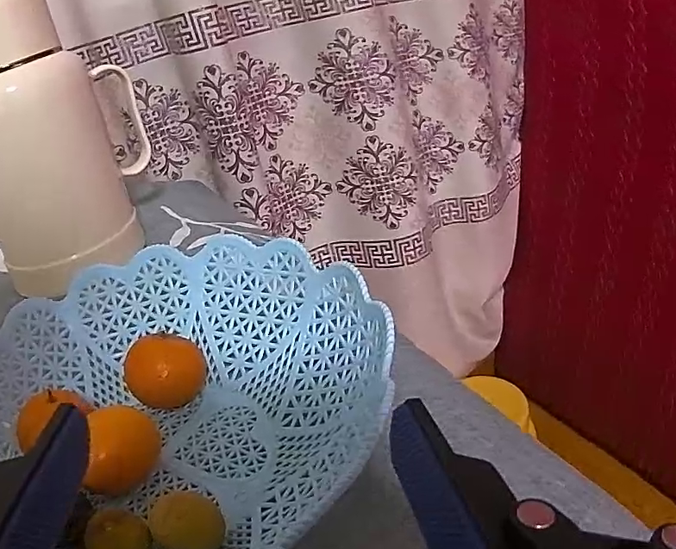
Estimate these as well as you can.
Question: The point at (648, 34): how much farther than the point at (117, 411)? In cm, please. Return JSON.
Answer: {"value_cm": 49.2}

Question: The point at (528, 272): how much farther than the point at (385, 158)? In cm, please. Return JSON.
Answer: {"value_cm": 29.3}

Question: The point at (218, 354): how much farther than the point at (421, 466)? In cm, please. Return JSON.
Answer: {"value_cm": 17.0}

